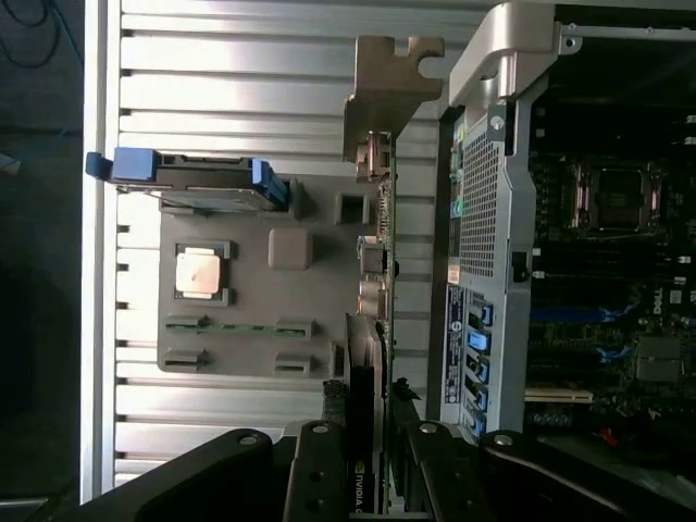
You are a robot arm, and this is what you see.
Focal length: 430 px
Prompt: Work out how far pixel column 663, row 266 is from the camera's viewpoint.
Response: roughly 42.1 cm

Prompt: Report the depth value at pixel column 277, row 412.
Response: roughly 44.7 cm

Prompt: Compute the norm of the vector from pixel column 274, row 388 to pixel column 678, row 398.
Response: roughly 41.3 cm

